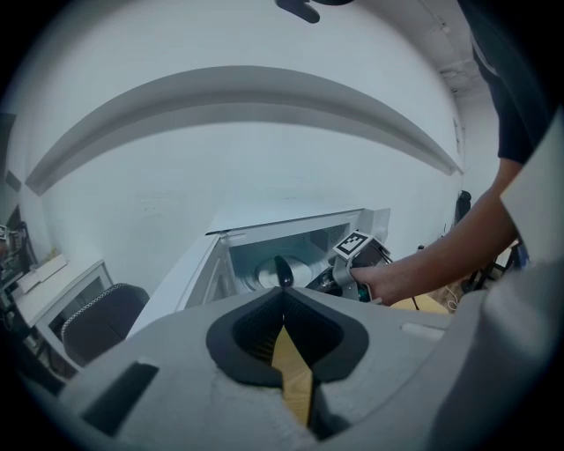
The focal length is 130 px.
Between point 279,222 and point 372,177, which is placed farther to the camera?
point 372,177

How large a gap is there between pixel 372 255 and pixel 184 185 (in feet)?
2.17

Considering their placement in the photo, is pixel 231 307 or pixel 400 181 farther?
pixel 400 181

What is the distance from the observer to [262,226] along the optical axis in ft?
0.73

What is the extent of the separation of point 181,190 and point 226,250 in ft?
1.51

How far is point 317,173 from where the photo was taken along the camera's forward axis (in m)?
0.60

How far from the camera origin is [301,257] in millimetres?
490

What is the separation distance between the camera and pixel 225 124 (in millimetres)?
450

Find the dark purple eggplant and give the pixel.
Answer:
(283, 271)

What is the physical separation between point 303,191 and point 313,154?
18.3 centimetres

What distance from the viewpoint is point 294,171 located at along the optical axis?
573 millimetres

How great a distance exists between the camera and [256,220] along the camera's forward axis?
0.24 m

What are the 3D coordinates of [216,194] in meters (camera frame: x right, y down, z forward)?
(-0.276, -0.125, 0.513)

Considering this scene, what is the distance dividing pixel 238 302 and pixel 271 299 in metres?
0.02

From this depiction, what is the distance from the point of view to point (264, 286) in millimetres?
359

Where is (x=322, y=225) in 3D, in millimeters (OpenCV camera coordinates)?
(83, 4, 273)

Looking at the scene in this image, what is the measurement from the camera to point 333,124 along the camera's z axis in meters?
0.56
